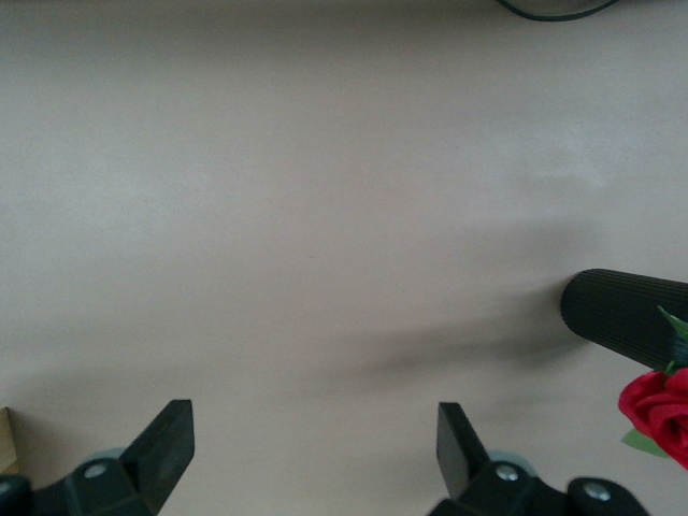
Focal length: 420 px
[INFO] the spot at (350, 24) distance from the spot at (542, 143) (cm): 29.2
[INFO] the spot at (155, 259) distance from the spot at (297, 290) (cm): 18.9
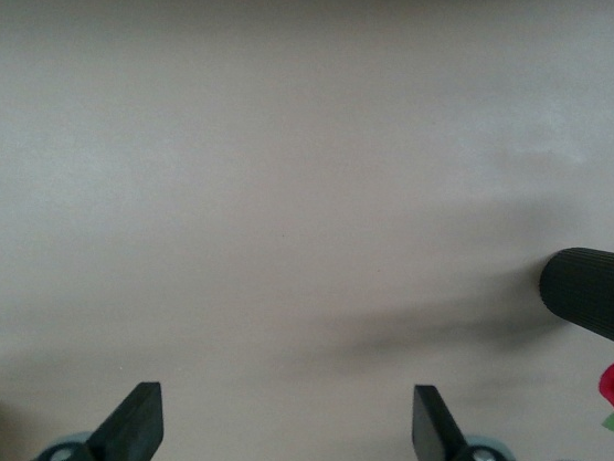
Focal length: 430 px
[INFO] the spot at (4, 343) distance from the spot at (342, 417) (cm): 45.0
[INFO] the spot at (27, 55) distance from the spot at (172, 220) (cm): 26.4
